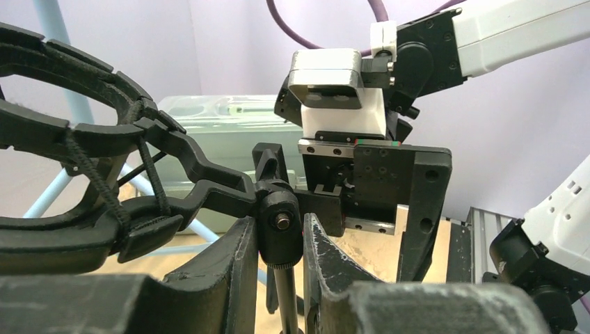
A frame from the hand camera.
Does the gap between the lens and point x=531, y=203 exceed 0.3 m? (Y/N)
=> Y.
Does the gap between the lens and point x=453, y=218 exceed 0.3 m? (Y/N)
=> Y.
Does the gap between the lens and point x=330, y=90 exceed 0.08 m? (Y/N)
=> Y.
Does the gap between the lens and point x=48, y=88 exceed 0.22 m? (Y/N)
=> Y.
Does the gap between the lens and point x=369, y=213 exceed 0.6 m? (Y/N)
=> N.
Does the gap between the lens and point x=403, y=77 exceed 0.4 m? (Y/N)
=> N.
